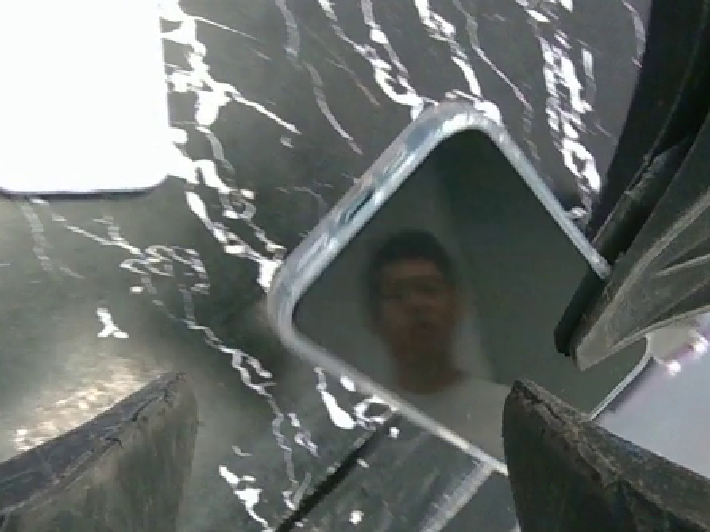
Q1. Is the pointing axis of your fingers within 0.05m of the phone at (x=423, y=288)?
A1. yes

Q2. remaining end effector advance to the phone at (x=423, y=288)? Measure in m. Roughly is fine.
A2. roughly 0.04m

